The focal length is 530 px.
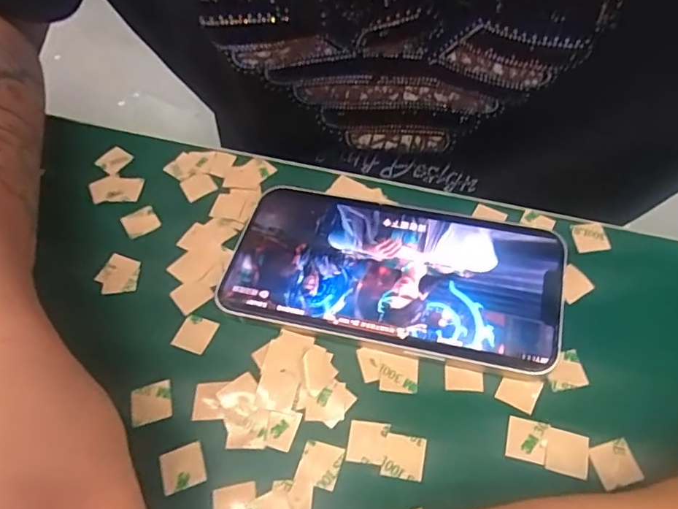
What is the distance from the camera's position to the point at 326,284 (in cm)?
23.0

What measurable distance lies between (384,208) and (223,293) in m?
0.083

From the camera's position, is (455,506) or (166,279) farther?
(166,279)

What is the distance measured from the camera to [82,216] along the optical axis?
27.7 centimetres

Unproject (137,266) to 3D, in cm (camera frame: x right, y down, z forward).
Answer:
(-9.3, 0.5, 25.5)

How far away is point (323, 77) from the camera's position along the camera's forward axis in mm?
253

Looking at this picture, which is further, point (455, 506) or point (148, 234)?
point (148, 234)

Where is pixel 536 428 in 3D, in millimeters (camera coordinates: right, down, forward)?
(75, 66, 194)

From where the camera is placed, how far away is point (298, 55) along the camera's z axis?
24.0cm

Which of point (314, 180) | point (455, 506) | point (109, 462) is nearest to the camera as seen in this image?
point (109, 462)

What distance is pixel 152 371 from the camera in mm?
226

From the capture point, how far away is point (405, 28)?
218 mm

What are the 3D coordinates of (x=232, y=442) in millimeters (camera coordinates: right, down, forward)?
(-40, 71, 205)

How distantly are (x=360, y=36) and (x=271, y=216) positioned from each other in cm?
9.0

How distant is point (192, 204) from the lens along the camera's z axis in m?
0.273

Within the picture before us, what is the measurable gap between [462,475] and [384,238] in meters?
0.105

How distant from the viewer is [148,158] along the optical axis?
294 mm

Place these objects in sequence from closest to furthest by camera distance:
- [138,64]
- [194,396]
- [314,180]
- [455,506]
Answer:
1. [455,506]
2. [194,396]
3. [314,180]
4. [138,64]

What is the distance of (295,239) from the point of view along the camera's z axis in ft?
0.806

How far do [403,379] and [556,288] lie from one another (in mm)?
75

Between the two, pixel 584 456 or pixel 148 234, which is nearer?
pixel 584 456

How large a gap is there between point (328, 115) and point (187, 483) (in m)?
0.174

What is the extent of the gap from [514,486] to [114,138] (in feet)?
0.865
